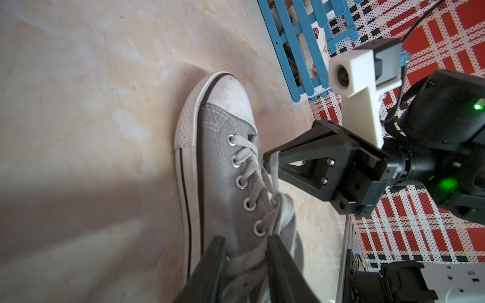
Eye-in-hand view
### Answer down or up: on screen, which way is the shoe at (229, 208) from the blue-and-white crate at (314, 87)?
down

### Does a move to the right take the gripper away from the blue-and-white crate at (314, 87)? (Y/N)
N

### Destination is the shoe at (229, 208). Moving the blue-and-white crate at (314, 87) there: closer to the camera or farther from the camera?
closer

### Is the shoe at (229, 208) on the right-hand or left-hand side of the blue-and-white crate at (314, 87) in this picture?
left

